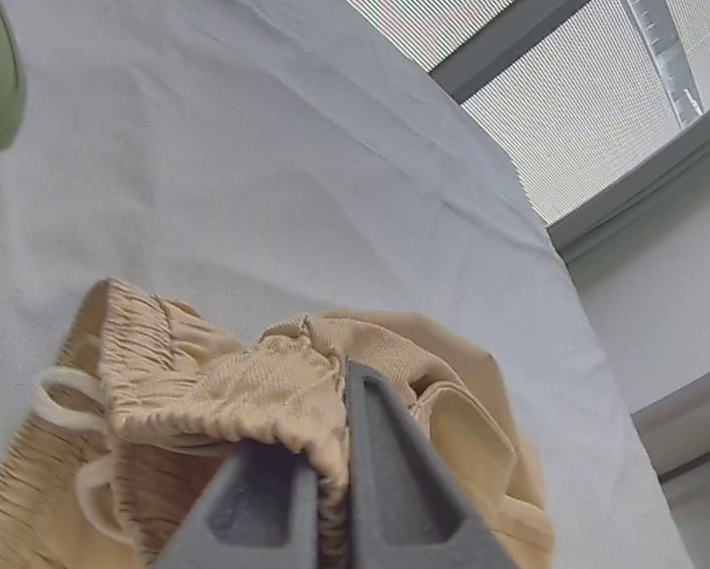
- point (663, 373) depth: 68.7 in.
- point (654, 224) distance to camera: 72.5 in.
- point (613, 38) or point (339, 212) nearer camera: Point (339, 212).
- range to point (402, 170): 26.2 in.
- true distance point (489, 198) to point (663, 373): 53.2 in.
- distance camera to point (36, 298): 7.9 in.
- depth at point (489, 198): 39.5 in.
